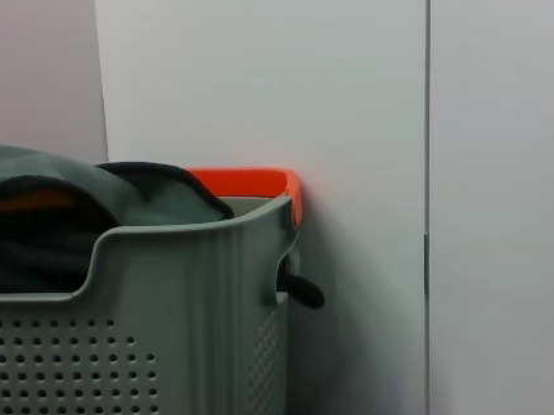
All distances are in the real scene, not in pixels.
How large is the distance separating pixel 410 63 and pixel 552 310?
0.610ft

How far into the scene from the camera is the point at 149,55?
0.733 metres

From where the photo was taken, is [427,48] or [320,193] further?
[320,193]

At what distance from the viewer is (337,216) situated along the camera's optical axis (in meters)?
0.598

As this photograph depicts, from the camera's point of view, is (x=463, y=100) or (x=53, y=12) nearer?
(x=463, y=100)

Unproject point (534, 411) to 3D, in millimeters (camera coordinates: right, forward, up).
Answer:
(165, 494, -131)

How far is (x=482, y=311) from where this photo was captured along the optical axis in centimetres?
51.2

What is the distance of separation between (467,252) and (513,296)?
42mm

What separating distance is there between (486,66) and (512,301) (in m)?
0.150

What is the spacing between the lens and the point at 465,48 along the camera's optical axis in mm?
491

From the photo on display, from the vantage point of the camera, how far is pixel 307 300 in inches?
20.29

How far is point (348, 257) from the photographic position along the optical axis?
0.598 metres

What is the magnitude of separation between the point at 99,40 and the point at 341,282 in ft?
1.188

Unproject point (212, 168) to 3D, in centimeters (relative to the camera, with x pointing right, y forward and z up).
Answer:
(-5.4, 65.5, 3.2)

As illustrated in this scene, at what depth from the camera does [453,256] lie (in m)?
0.523

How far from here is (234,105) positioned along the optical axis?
66.2cm

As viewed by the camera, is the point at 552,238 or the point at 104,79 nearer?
the point at 552,238

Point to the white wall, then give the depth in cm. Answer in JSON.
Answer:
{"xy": [552, 170], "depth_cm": 45.8}
